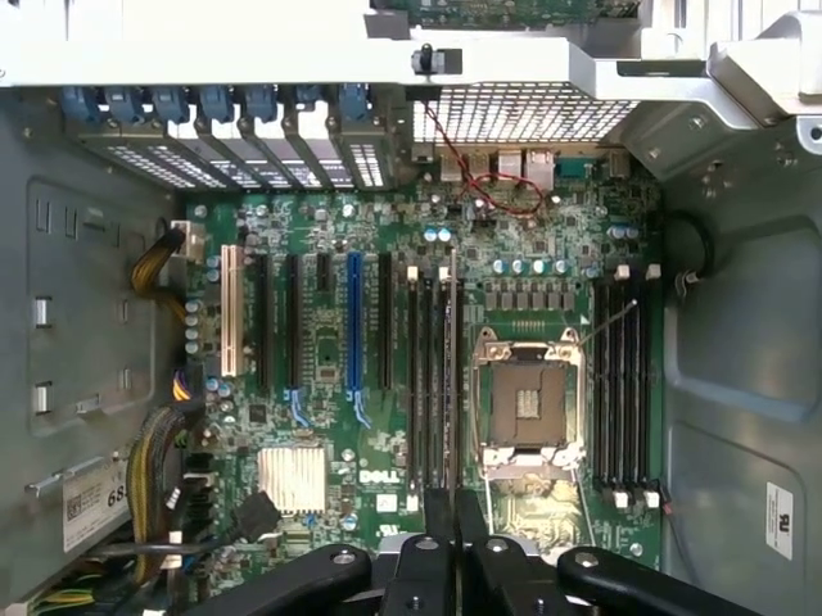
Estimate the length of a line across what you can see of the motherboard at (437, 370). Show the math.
True size ≈ 30.9 cm
Edges: (202, 383), (660, 358)
Apparent size = √((660 - 202)² + (383 - 358)²) = 459 px
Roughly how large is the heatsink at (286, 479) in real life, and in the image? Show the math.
True size ≈ 4.3 cm
Edges: (260, 479), (325, 479)
Apparent size = 325 - 260 = 65 px
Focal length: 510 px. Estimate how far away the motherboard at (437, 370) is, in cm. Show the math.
Depth = focal length × true size / apparent size = 510 × 30.9 / 459 = 34.3 cm
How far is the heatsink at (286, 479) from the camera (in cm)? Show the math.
Depth = focal length × true size / apparent size = 510 × 4.3 / 65 = 33.7 cm
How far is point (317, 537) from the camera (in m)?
0.344
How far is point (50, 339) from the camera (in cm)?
22.7
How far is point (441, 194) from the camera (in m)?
0.342
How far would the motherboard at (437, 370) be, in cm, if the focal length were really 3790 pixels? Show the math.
Depth = focal length × true size / apparent size = 3790 × 30.9 / 459 = 255.1 cm
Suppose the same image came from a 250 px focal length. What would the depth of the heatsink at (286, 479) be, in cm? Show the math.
Depth = focal length × true size / apparent size = 250 × 4.3 / 65 = 16.5 cm
